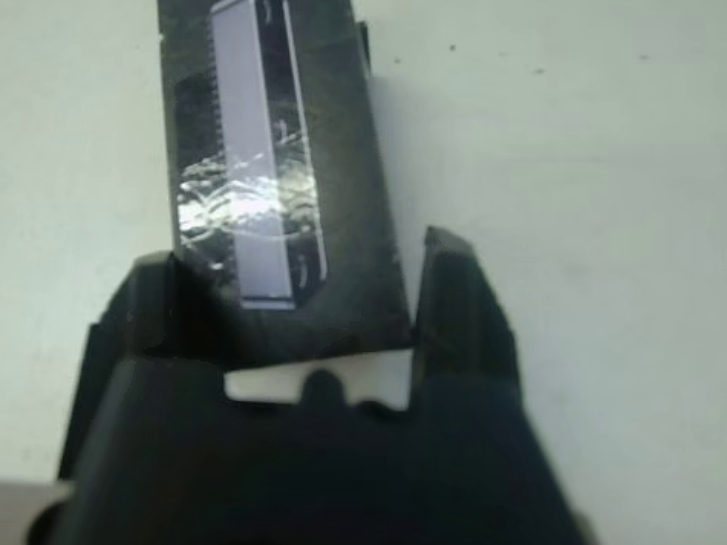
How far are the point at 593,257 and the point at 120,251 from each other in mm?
147

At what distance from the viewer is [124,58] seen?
0.174 meters

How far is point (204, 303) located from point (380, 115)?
0.330 ft

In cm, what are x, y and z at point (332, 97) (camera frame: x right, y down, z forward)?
(-0.8, -4.2, 11.1)

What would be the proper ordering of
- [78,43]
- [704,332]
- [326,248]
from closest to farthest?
[326,248] < [704,332] < [78,43]

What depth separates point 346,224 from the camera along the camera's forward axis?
0.102 meters

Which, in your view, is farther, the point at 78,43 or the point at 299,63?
the point at 78,43

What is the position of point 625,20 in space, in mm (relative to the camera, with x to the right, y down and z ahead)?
(91, -89, 178)

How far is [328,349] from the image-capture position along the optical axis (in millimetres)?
95

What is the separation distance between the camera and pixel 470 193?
0.154 meters

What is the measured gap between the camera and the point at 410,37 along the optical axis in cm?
17.9

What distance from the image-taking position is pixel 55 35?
0.583ft

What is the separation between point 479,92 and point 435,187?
1.63 inches

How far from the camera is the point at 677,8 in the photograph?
18.0 centimetres

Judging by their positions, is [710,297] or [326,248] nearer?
[326,248]

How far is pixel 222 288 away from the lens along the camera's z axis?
0.331 ft

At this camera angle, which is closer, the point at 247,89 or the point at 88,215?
the point at 247,89

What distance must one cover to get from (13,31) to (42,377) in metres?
0.158

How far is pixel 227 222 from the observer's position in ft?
0.345

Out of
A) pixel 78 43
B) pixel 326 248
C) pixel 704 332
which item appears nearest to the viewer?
pixel 326 248

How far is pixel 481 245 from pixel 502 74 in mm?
67

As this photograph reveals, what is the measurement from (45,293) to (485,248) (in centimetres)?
14.3

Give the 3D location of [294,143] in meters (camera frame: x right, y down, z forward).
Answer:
(-0.016, -0.031, 0.108)
